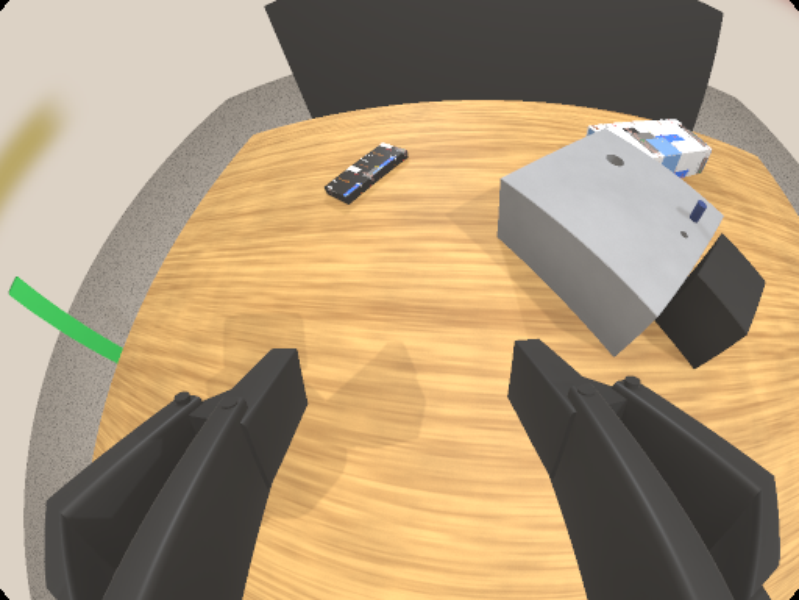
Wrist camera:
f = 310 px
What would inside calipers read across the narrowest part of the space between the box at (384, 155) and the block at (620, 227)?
14.0 centimetres

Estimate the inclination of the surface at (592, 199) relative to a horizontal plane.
0°

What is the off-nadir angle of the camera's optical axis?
32°

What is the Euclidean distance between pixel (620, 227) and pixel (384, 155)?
24.5 centimetres

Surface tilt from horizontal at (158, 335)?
0°

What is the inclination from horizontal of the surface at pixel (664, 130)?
0°

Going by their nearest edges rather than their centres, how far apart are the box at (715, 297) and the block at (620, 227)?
0.4 centimetres

